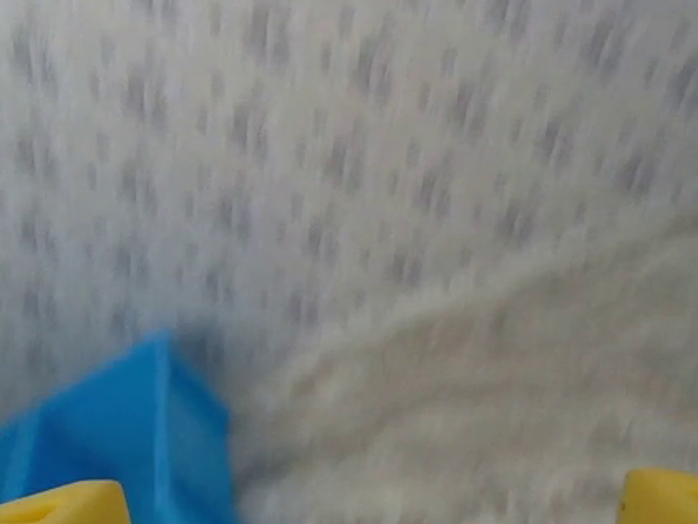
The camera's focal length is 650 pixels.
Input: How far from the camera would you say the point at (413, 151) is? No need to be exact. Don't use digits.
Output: five hundred fifty-nine millimetres
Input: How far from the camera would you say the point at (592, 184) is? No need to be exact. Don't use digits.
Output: five hundred eighty-three millimetres
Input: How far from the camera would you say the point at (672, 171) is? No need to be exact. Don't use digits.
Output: five hundred seventy-six millimetres
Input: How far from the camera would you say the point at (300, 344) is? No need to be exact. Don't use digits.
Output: six hundred eighty-nine millimetres
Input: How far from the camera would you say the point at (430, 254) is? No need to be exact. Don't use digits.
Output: six hundred twenty-seven millimetres
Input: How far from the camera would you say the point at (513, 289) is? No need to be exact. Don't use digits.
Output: five hundred ninety-two millimetres
